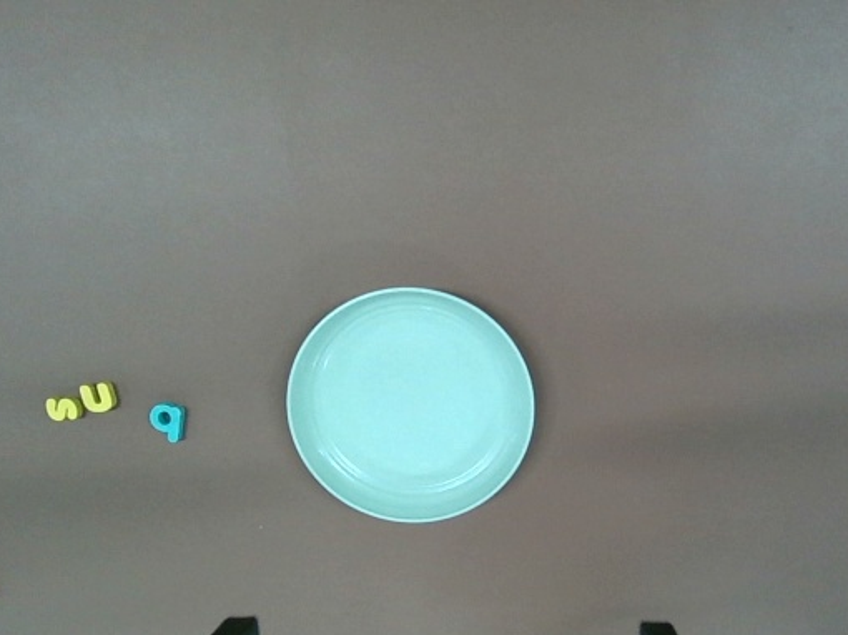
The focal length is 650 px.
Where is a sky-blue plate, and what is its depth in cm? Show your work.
Position in the image: (411, 391)
Edges: (288, 404), (532, 404)
Size in pixels = 532 - 288 = 244 px
Physical size ~ 19.6 cm
Distance = focal length * physical size / size in pixels = 650 * 19.6 / 244 = 52.2 cm
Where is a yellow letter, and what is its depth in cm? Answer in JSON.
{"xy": [107, 394], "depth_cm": 52.4}
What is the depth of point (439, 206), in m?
0.493
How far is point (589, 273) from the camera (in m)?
0.511
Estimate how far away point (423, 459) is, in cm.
55.4
